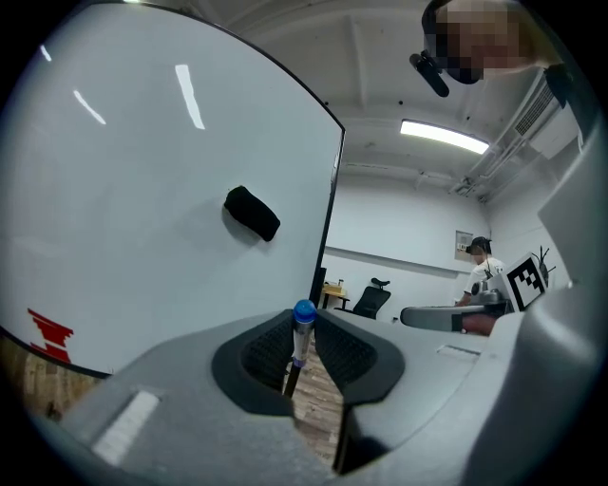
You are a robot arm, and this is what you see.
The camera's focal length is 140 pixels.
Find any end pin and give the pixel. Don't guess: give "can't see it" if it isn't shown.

can't see it

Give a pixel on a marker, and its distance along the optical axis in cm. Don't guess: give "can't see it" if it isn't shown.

302,335, 8.6 centimeters

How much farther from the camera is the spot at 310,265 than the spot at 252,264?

12.3 centimeters

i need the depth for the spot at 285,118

31.8 centimeters

